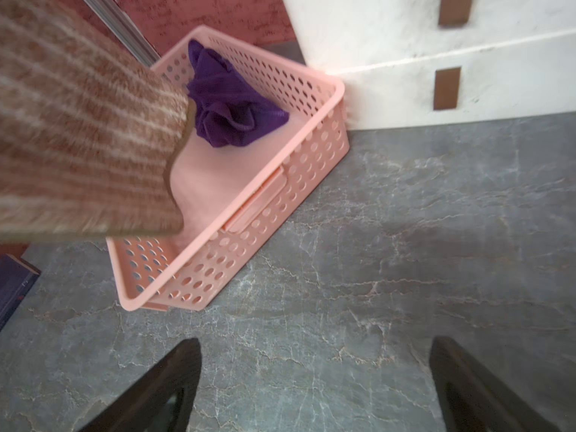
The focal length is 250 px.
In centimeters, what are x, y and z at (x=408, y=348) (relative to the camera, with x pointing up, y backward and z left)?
(-9.5, -18.9, -9.3)

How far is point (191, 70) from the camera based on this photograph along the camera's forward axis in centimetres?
44.6

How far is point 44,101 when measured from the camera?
0.169 meters

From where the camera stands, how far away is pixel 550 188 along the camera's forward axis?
190 mm

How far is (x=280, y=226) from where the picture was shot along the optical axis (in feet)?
0.952

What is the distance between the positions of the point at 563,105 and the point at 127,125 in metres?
0.380

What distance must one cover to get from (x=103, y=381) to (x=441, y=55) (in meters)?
0.451

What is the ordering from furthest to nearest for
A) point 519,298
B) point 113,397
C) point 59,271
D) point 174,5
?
point 174,5 → point 59,271 → point 113,397 → point 519,298

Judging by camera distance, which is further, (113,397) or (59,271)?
(59,271)

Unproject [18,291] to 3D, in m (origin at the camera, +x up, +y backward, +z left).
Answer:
(-0.106, -0.429, 0.406)

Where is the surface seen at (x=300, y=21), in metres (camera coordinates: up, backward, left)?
(0.160, -0.220, -0.012)

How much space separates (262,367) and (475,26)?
314 mm

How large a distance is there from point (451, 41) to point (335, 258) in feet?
0.654

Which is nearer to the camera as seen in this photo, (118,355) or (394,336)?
(394,336)

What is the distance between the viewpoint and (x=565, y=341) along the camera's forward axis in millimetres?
151

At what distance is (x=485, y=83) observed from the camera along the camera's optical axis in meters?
0.209

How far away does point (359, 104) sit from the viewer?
27.0 centimetres

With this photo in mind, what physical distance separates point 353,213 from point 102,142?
0.218 metres

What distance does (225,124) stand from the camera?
1.221 ft

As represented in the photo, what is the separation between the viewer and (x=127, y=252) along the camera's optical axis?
0.880 ft

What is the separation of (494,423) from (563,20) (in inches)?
9.87

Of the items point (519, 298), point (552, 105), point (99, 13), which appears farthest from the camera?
point (99, 13)
